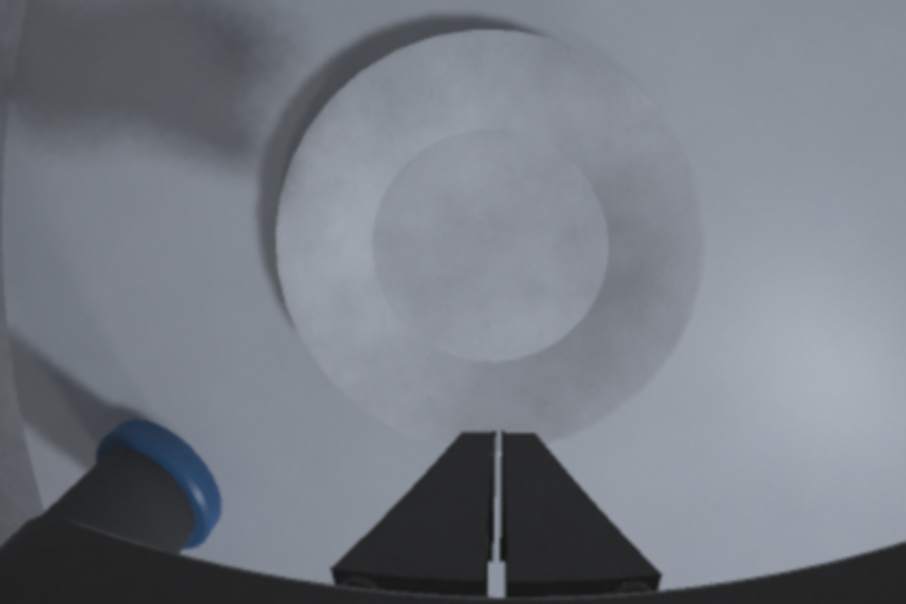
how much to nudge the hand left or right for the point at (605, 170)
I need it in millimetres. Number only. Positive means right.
44
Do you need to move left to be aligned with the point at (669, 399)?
no
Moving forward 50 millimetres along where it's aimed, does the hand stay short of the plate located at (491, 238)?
yes
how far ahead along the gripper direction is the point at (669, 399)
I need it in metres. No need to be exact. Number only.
0.12
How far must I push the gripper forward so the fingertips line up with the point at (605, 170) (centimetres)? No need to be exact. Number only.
11
